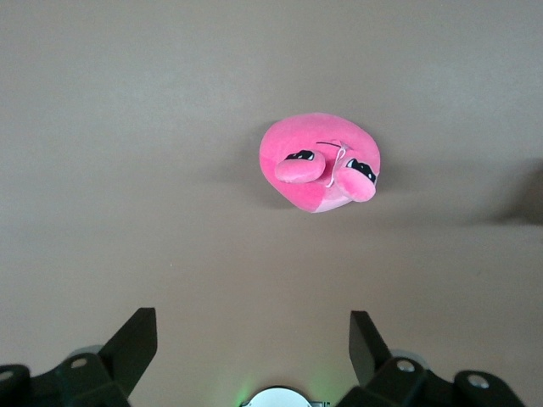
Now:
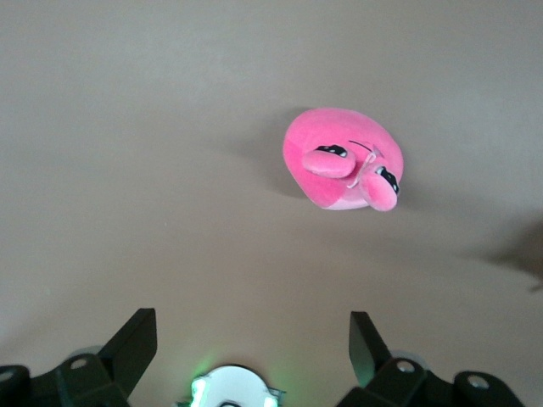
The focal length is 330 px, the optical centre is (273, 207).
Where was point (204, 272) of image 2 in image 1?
[219, 302]
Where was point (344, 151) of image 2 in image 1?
[311, 154]
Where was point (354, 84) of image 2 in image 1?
[313, 87]
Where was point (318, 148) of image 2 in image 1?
[287, 158]
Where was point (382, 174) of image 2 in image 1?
[353, 166]
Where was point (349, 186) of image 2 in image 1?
[327, 185]
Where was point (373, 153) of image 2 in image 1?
[343, 148]
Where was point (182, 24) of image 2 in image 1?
[140, 75]
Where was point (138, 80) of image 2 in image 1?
[113, 137]
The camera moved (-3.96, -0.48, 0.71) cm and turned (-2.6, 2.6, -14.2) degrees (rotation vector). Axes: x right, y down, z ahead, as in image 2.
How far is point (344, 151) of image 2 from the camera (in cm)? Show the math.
In image 1: (311, 154)
Lens distortion: small
Corrected for the turn = (311, 154) rotated by (2.6, -2.6, 14.2) degrees = (310, 148)
Disparity in x = 310 - 344 = -34 px
Pixels from centre = 310 - 273 = 37 px
Depth = (focal length · move right - pixels from centre · move ahead) / disparity = (330 · (-3.96) - 37 · 0.71) / (-34) = (-1306.8 - 26.27) / (-34) = -1333.07 / (-34) = 39.2 cm
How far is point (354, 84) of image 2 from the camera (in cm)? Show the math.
In image 1: (313, 87)
Lens distortion: small
Corrected for the turn = (313, 87) rotated by (2.6, -2.6, 14.2) degrees = (329, 83)
Disparity in x = 329 - 354 = -25 px
Pixels from centre = 329 - 273 = 56 px
Depth = (focal length · move right - pixels from centre · move ahead) / disparity = (330 · (-3.96) - 56 · 0.71) / (-25) = (-1306.8 - 39.76) / (-25) = -1346.56 / (-25) = 53.9 cm
